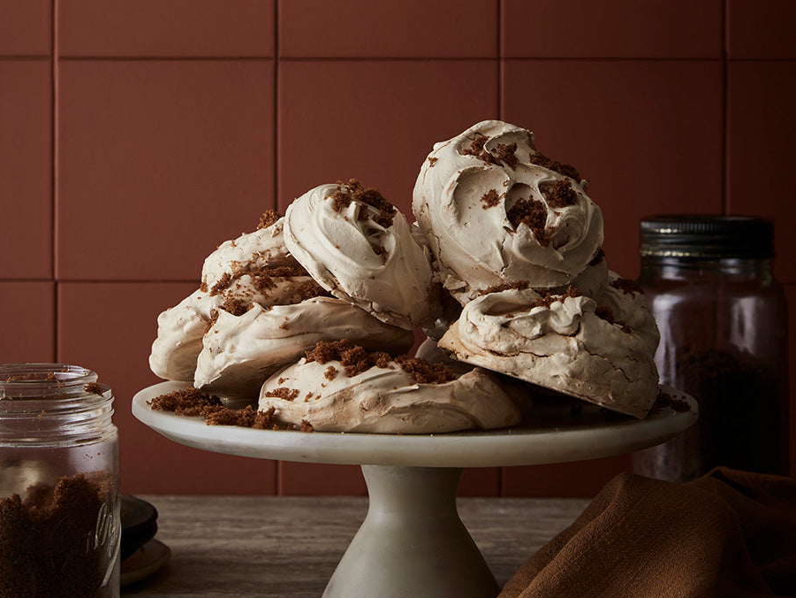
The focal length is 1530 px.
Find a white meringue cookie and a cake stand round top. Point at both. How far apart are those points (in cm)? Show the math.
White meringue cookie: at (386, 401), depth ≈ 74.0 cm
Cake stand round top: at (433, 452), depth ≈ 71.7 cm
Offset across the image ≈ 3.2 cm
Depth offset = 74.0 - 71.7 = 2.3 cm
Total distance = sqrt(offset across the image^2 + depth offset^2) = sqrt(3.2^2 + 2.3^2) = 3.9 cm
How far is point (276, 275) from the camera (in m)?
0.83
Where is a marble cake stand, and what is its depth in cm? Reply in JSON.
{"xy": [420, 506], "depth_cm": 81.0}
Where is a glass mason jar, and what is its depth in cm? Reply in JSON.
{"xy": [31, 509], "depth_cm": 73.0}
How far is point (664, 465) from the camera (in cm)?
105.1
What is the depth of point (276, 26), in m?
1.24
